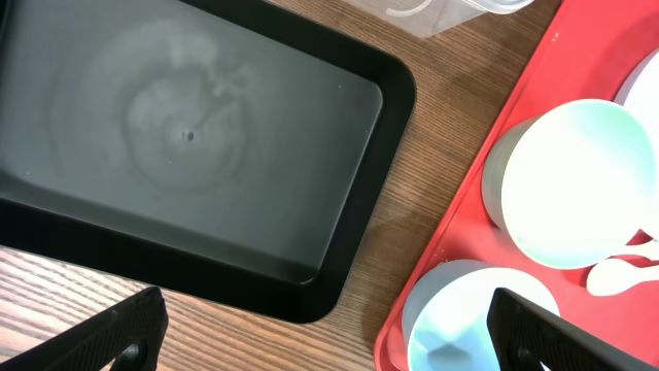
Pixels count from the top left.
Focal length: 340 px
In the gripper's frame, the red tray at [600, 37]'s up/down displacement from the approach line is 6.3 cm up.
Looking through the camera, the red tray is about 26.2 cm away.
From where the picture was taken, the spoon at [614, 276] is about 29.3 cm away.
